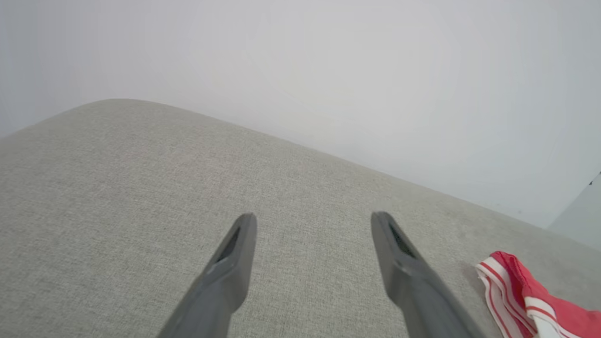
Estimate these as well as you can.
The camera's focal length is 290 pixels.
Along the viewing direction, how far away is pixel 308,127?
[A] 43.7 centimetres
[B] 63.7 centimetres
B

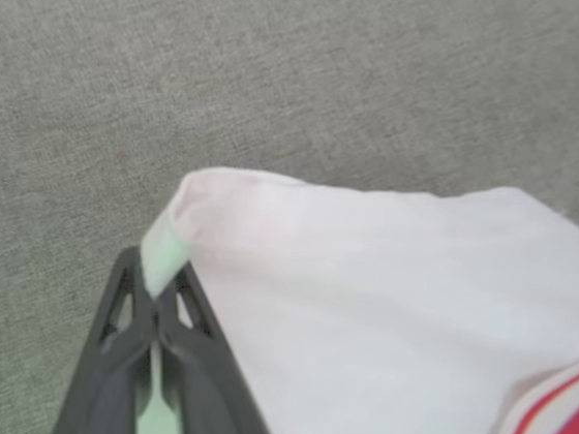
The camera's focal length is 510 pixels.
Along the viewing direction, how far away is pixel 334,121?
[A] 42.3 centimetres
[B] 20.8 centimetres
B

